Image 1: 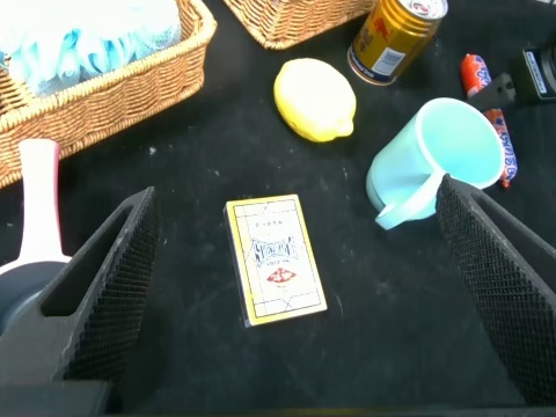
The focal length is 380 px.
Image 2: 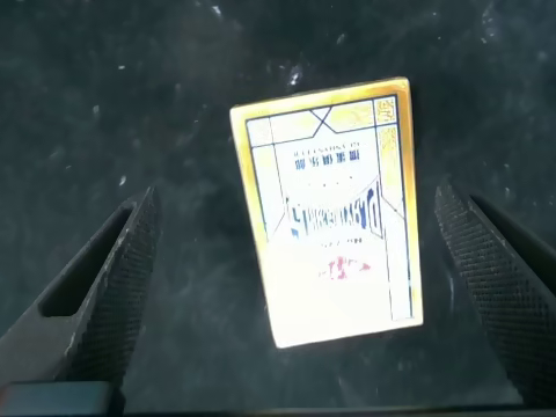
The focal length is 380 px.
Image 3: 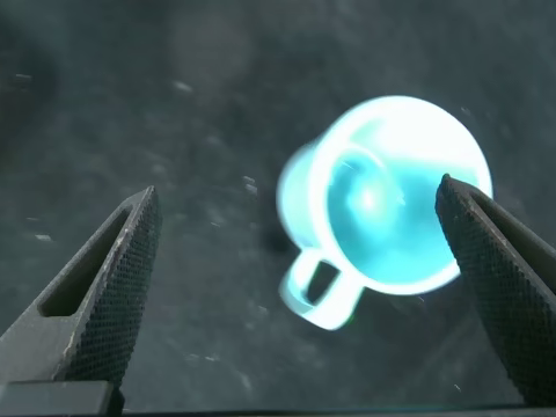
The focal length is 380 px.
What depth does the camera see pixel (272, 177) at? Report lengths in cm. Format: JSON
{"value_cm": 24.0}

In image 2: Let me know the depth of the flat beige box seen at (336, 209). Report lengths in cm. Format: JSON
{"value_cm": 13.9}

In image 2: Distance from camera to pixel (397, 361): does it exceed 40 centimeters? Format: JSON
{"value": false}

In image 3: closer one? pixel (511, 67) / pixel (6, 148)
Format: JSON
{"value": "pixel (6, 148)"}

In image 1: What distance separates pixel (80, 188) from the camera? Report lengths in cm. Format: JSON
{"value_cm": 28.6}

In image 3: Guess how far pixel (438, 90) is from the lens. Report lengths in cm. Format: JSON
{"value_cm": 27.1}

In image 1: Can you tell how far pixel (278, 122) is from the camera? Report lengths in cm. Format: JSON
{"value_cm": 36.6}

